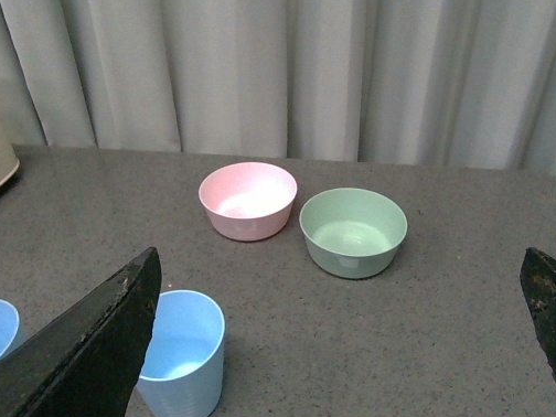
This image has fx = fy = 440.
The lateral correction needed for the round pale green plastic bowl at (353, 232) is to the right.
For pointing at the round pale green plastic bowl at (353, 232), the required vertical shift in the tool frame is down.
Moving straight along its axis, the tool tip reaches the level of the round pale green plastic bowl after 34 cm.
